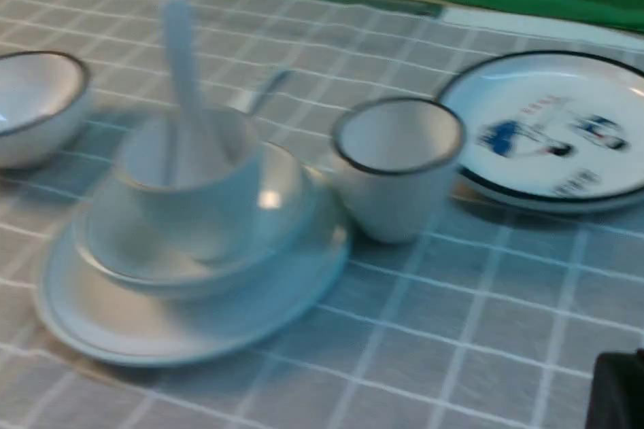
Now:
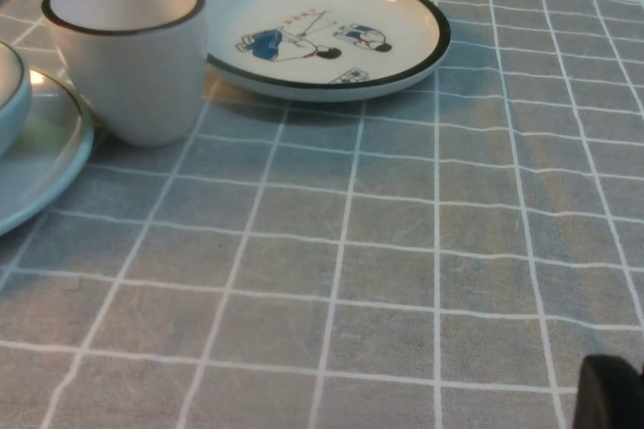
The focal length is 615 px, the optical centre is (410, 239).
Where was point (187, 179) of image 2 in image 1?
[418, 281]
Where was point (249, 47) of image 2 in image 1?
[488, 140]
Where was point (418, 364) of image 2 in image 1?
out of view
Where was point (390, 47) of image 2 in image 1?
[625, 144]
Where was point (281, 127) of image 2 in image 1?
[506, 230]
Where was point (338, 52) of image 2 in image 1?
[571, 149]
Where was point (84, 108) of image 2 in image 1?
[344, 208]
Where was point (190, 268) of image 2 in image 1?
[414, 374]
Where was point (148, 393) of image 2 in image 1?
out of view
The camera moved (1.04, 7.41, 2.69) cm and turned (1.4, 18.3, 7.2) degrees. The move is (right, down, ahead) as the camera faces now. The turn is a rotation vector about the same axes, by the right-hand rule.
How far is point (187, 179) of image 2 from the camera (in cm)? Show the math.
In image 1: (418, 281)
Lens distortion: small
With the camera's turn undone = (418, 281) rotated by (-1.4, -18.3, -7.2) degrees = (222, 310)
Shift in y = 310 - 179 = 131 px
Pixels from centre = 310 - 239 = 71 px
Depth = (focal length · move down - pixels from centre · move ahead) / shift = (615 · 7.41 - 71 · 2.69) / 131 = (4557.15 - 190.99) / 131 = 4366.16 / 131 = 33.3 cm
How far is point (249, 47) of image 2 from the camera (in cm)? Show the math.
In image 1: (488, 140)
Lens distortion: small
With the camera's turn undone = (488, 140) rotated by (-1.4, -18.3, -7.2) degrees = (278, 158)
Shift in y = 158 - 47 = 111 px
Pixels from centre = 158 - 239 = -81 px
Depth = (focal length · move down - pixels from centre · move ahead) / shift = (615 · 7.41 - (-81) · 2.69) / 111 = (4557.15 - (-217.89)) / 111 = 4775.04 / 111 = 43.0 cm
